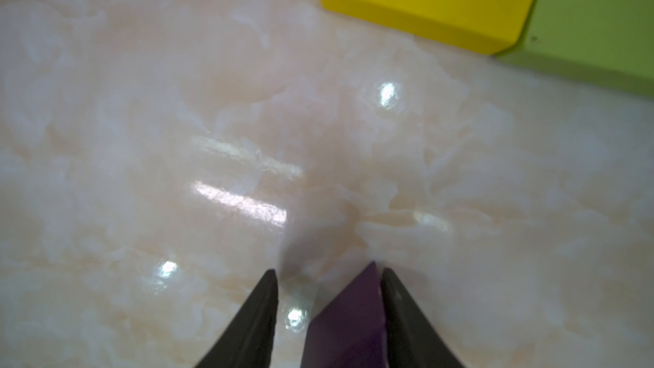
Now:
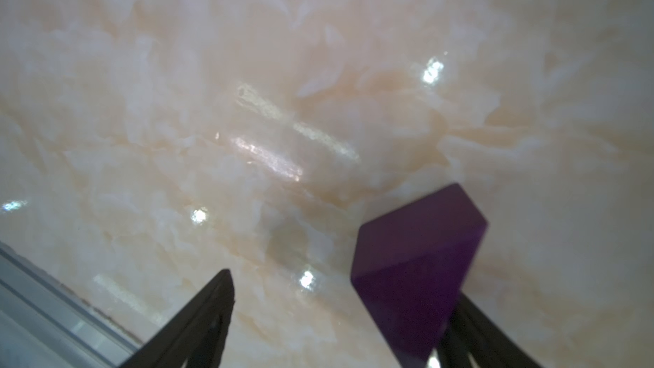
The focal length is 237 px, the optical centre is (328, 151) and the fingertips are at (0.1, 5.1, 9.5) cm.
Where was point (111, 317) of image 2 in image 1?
out of view
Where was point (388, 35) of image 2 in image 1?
[297, 142]
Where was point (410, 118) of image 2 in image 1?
[328, 209]
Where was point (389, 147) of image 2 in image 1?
[315, 236]
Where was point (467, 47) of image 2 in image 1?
[363, 147]
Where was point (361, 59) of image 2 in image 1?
[277, 164]
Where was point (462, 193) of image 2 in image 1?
[376, 275]
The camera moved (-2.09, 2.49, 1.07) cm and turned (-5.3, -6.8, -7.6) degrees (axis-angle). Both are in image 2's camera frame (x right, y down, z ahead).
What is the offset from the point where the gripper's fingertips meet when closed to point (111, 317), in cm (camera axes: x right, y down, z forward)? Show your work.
In image 1: out of view, so can't triangulate
Estimated depth ~ 15.3 cm
Right of the camera ~ -14.0 cm
Down from the camera ~ 10.1 cm
Offset = (right, down, depth) - fingertips = (-14.0, 10.1, 15.3) - (0.1, 5.1, 9.5) = (-14.1, 5.0, 5.8) cm
Between the fingers? no
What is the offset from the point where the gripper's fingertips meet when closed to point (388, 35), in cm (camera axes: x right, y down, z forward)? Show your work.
In image 1: (297, 142)
Lens distortion: small, but non-square pixels can throw off triangulation
Estimated depth ~ 8.2 cm
Right of the camera ~ 2.1 cm
Down from the camera ~ -3.8 cm
Offset = (right, down, depth) - fingertips = (2.1, -3.8, 8.2) - (0.1, 5.1, 9.5) = (2.0, -8.9, -1.3) cm
Between the fingers? no
